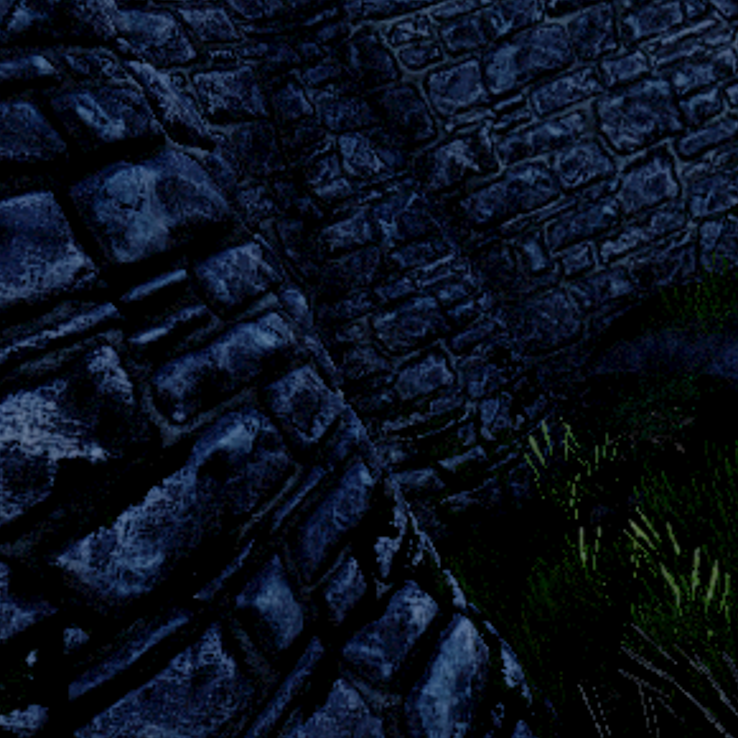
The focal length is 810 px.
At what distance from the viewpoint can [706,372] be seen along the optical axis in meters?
10.1

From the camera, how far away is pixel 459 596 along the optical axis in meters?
5.41

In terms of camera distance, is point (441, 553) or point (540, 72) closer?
point (441, 553)

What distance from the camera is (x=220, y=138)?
382 inches

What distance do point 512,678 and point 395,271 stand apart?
5.73m

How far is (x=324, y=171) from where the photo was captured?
401 inches

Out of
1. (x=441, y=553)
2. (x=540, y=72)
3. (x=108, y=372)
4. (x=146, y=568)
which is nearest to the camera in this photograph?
(x=146, y=568)

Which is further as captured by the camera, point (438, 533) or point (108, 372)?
point (438, 533)

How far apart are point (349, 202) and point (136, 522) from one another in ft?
23.4

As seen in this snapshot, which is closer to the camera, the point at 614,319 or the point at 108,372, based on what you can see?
the point at 108,372

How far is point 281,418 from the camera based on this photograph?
14.7 ft

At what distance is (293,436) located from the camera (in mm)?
4505

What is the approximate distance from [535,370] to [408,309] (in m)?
1.97

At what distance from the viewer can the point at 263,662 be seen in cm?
385

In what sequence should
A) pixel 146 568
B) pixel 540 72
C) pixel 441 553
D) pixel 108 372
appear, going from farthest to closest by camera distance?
pixel 540 72
pixel 441 553
pixel 108 372
pixel 146 568

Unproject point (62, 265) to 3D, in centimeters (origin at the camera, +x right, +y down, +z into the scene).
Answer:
(-119, -38, 371)

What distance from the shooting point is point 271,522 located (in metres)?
4.18

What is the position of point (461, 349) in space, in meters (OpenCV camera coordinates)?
(1.17, -0.18, 9.76)

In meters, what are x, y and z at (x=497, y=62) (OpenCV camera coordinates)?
(1.77, -3.88, 11.00)

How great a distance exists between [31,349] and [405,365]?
6500 mm

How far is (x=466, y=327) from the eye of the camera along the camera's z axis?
390 inches

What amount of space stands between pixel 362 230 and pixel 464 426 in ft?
8.43

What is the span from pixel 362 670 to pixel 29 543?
186 cm
